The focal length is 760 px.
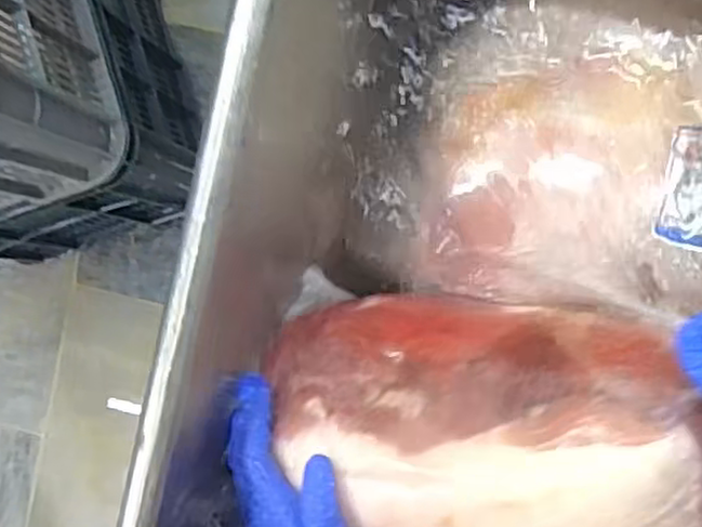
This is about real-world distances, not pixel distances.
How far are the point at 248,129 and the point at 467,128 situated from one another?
0.170 metres

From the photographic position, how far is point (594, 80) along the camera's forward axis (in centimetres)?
50.4

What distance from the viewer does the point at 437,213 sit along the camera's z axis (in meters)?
0.510

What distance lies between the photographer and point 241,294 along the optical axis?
1.451ft

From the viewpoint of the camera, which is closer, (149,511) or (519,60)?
(149,511)

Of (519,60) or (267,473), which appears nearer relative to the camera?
(267,473)

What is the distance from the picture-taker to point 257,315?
0.471 metres

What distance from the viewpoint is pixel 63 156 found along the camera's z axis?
2.670 ft

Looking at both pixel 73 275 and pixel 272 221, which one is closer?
pixel 272 221

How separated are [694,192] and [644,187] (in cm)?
3.3

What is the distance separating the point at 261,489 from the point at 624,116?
0.329 meters

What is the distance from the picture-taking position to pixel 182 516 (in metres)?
0.417

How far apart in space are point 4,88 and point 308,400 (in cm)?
43.2

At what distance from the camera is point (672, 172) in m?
0.491

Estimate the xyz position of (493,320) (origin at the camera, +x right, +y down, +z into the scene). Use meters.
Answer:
(0.090, 0.036, 0.470)

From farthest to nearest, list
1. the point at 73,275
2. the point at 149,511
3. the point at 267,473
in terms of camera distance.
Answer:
the point at 73,275
the point at 267,473
the point at 149,511

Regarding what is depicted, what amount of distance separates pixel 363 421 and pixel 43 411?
935 mm

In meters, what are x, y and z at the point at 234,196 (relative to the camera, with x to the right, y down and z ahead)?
(-0.060, -0.034, 0.408)

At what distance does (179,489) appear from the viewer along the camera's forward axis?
410mm

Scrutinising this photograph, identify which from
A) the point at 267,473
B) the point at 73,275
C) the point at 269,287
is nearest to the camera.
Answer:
the point at 267,473

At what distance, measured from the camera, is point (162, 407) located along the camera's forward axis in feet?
1.291

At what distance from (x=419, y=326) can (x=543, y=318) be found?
78mm

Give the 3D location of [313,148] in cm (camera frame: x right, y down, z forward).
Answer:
(-2.2, -6.9, 48.4)
